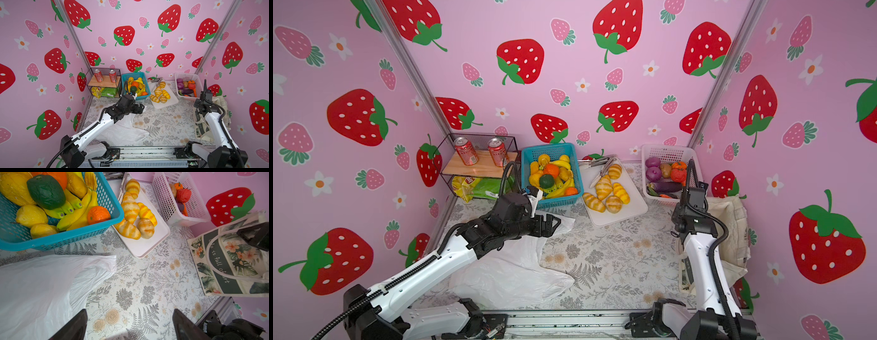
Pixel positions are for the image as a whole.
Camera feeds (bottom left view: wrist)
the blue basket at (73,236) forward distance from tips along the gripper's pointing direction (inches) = 5.6
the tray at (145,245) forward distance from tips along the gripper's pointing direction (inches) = 12.9
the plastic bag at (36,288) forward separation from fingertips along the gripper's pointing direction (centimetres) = 11.8
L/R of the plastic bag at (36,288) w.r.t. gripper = left
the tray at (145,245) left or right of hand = right
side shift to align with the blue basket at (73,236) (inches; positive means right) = -4.8
